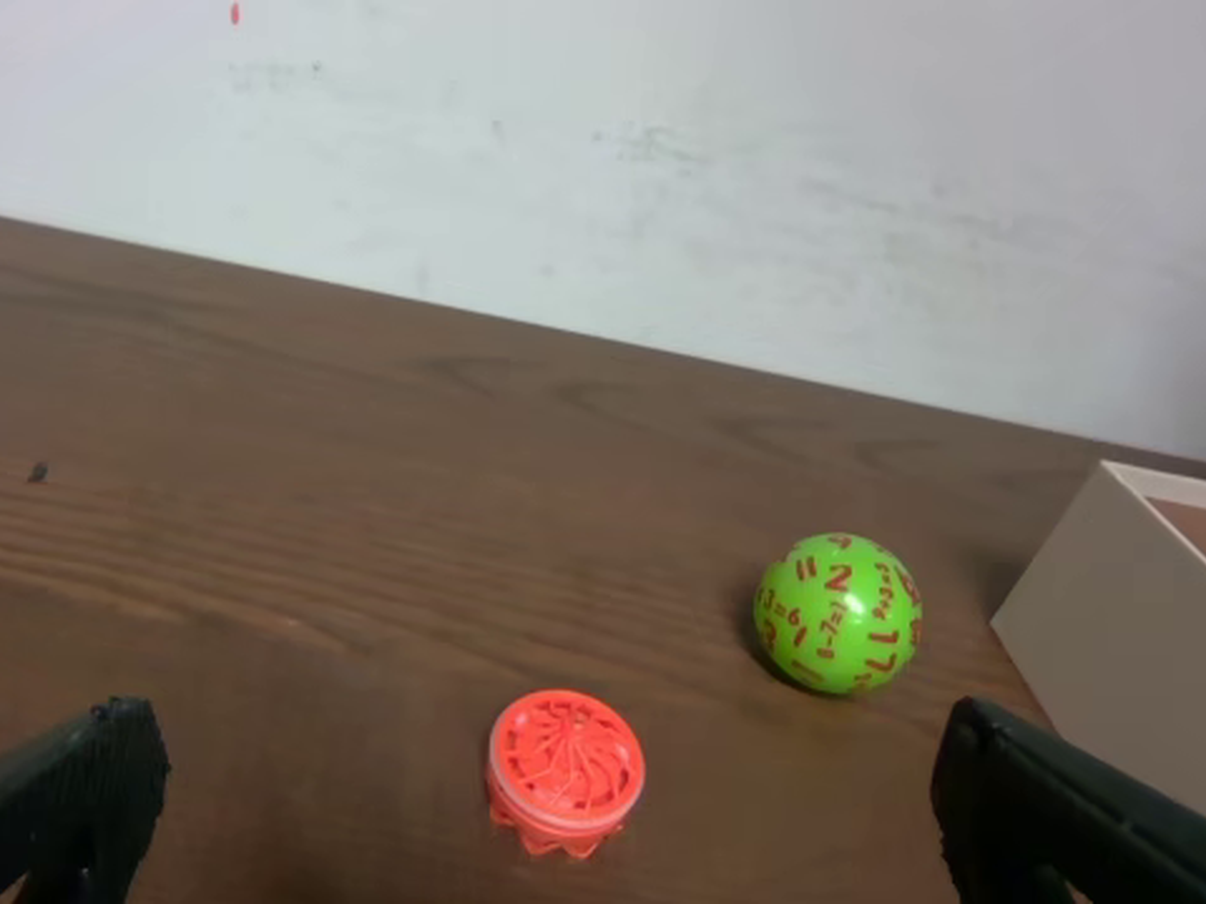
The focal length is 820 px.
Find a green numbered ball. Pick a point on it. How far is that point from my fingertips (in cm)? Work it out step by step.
Where the fingertips would meet: pixel (528, 742), depth ≈ 9.5 cm
Green numbered ball: pixel (840, 598), depth ≈ 31.6 cm
Forward = object depth - fingertip depth = 31.6 - 9.5 = 22.1 cm
Right of the fingertips ≈ 11.9 cm
Down from the fingertips ≈ 2.3 cm
Distance = √(forward² + right² + down²) = √(22.1² + 11.9² + 2.3²) = 25.2 cm
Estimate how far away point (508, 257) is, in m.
0.572
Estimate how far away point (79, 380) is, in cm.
42.7
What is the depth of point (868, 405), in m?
0.618
